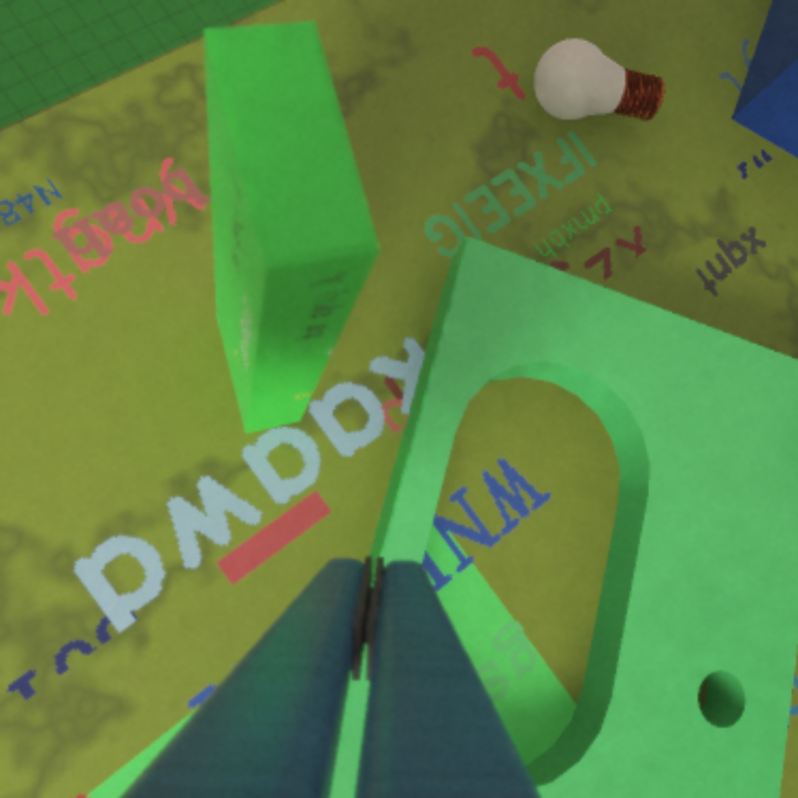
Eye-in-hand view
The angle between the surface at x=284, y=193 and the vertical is 90 degrees.
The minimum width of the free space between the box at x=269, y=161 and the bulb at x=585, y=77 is 4 inches.
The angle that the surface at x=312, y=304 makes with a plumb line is 0 degrees.
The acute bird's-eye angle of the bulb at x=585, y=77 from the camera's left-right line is 4 degrees.
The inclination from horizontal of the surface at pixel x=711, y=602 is 0 degrees.
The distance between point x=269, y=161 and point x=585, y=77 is 6 inches.
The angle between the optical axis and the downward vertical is 18 degrees.
